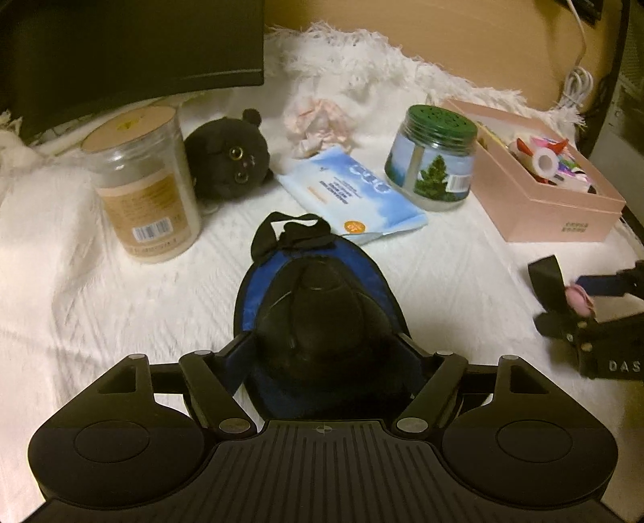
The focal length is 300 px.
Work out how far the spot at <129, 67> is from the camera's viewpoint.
around 220 mm
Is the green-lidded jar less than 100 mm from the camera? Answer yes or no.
no
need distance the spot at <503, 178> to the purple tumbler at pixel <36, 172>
purple tumbler not found
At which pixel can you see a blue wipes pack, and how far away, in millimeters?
<354, 193>, 251 mm
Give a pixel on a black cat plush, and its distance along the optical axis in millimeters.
<229, 160>, 220 mm
